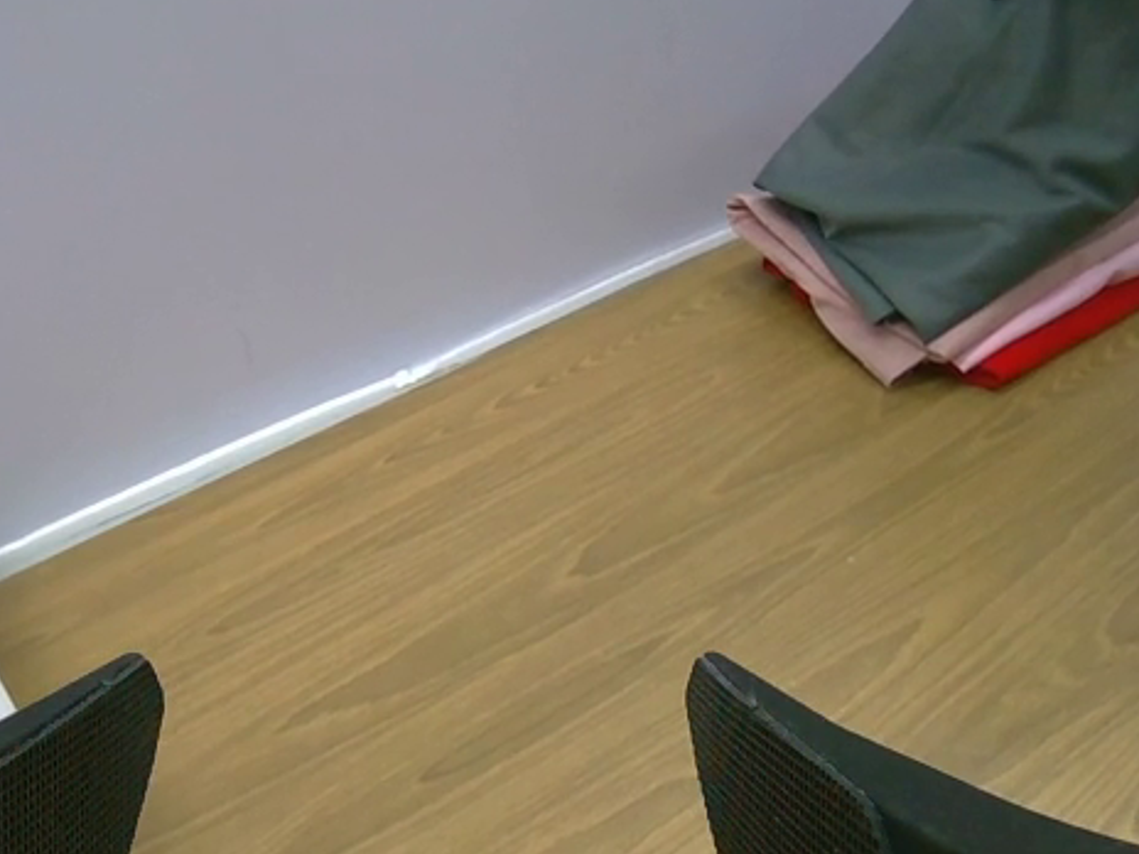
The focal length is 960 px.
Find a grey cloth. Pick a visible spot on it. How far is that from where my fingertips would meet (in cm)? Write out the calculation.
Where the fingertips would meet: at (416, 678), depth ~ 14.9 cm
Grey cloth: at (1005, 126), depth ~ 60.7 cm
Forward = object depth - fingertip depth = 60.7 - 14.9 = 45.8 cm
Right of the fingertips ~ 35.6 cm
Down from the fingertips ~ -29.4 cm
Distance = sqrt(forward**2 + right**2 + down**2) = sqrt(45.8**2 + 35.6**2 + (-29.4)**2) = 65.0 cm
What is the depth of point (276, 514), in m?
0.647
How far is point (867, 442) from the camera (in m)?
0.608
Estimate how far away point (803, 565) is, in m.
0.543
